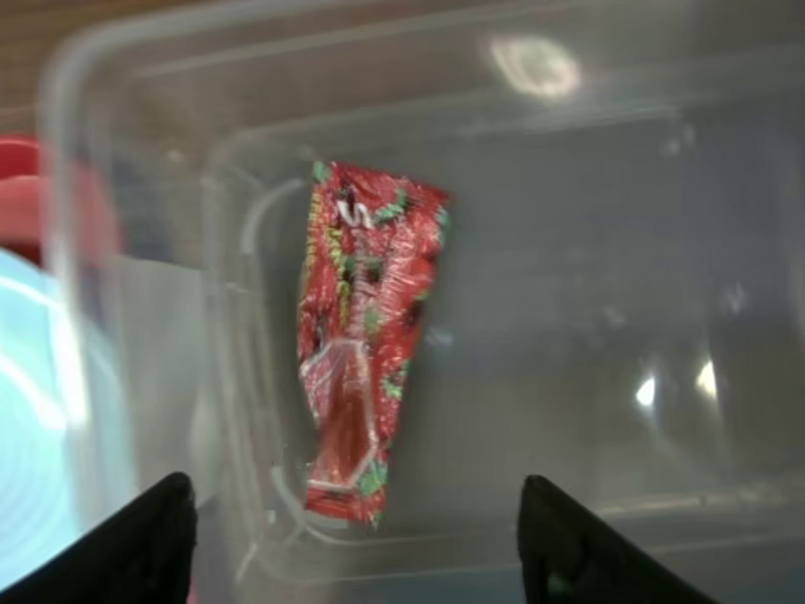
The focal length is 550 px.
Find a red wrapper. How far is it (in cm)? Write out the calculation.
Position in the image: (378, 215)
Endpoints: (345, 517), (383, 174)
Apparent size = √((383 - 345)² + (517 - 174)²) = 345 px
True size ≈ 13.2 cm
Distance = focal length · true size / apparent size = 550 · 13.2 / 345 = 21.0 cm
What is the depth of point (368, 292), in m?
0.202
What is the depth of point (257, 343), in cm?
22.8
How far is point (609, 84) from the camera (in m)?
0.212
